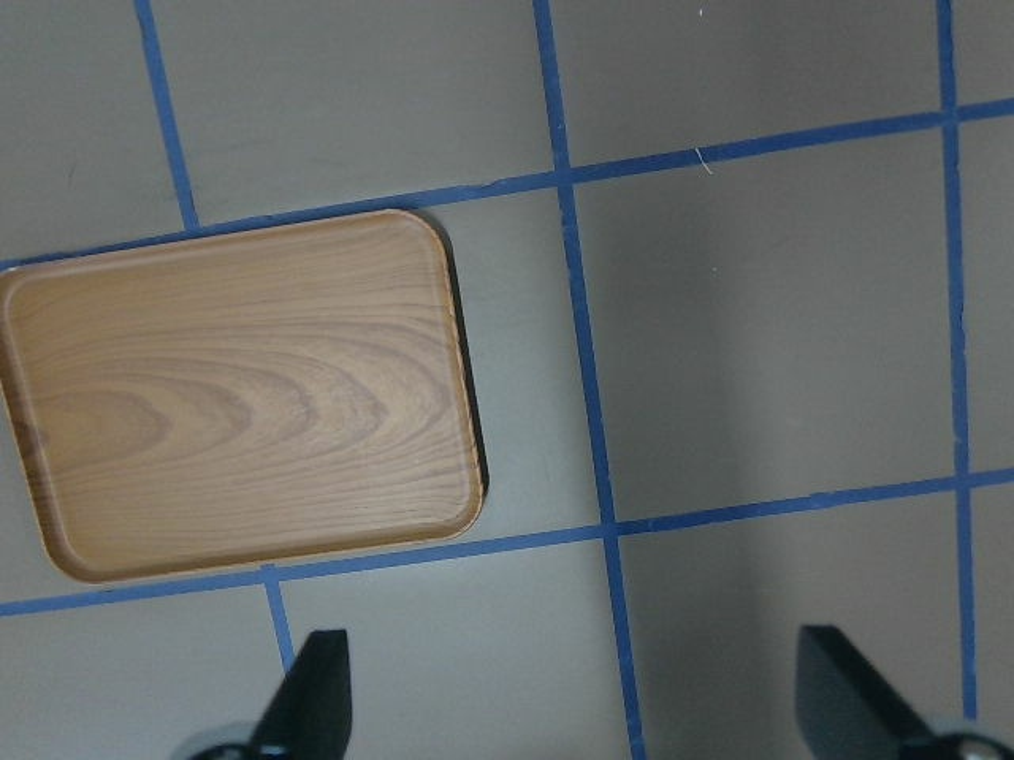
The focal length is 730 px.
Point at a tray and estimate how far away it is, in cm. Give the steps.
Pixel: (247, 396)
Opposite edges: (15, 434), (465, 367)
Apparent size = √((465 − 15)² + (434 − 367)²) = 455 px
Real size ≈ 31.2 cm
Distance = focal length × real size ÷ apparent size = 730 × 31.2 ÷ 455 = 50.1 cm
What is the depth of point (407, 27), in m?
0.45
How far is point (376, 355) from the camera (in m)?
0.49
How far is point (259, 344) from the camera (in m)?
0.49
